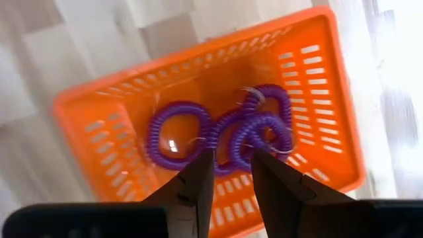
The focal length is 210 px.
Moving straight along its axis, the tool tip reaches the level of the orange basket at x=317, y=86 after 1.7 inches.
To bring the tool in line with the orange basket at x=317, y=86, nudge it right.
